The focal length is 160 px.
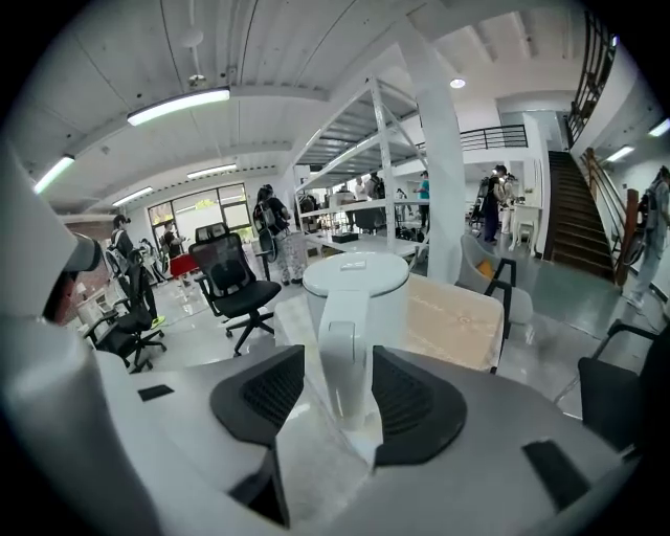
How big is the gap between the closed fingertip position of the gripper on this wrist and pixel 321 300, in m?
0.051

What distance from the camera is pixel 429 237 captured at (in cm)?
116.7

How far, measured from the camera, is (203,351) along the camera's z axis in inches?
45.90

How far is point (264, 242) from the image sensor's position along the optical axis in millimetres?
1956

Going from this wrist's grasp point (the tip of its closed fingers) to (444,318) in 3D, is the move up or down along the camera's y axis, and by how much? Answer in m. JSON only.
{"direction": "down", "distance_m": 0.100}

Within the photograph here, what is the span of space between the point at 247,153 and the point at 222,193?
213.8 centimetres

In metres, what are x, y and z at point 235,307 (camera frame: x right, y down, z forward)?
(-0.753, 0.283, 1.044)

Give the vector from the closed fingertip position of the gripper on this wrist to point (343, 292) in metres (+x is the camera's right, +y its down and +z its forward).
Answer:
(0.013, -0.033, 0.026)

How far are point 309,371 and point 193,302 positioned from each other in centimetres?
303.0

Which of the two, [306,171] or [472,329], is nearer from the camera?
[472,329]

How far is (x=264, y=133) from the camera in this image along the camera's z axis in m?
2.496

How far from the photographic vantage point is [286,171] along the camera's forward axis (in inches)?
182.69

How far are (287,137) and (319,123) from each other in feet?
3.817

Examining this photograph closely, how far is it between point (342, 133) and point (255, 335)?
7.469ft

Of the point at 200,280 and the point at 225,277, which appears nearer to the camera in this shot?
the point at 200,280

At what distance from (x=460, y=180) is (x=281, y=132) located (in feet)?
11.440

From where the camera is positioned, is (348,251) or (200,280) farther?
(348,251)

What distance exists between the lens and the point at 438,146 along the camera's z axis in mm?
873

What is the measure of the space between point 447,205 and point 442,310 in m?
0.936

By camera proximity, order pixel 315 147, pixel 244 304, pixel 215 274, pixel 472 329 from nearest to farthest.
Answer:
pixel 472 329, pixel 244 304, pixel 215 274, pixel 315 147

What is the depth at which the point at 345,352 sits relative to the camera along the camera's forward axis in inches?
3.66

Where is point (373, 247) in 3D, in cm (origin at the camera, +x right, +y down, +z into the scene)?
(34.9, -20.5, 147.2)

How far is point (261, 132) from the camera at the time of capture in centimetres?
242.2

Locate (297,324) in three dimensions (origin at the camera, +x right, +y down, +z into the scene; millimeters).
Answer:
(-126, 179, 493)

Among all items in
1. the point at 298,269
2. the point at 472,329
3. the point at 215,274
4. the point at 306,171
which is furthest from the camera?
the point at 306,171

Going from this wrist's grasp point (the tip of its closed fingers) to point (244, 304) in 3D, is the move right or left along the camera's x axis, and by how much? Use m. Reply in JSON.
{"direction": "left", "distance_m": 0.682}

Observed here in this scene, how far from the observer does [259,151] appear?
115.30 inches
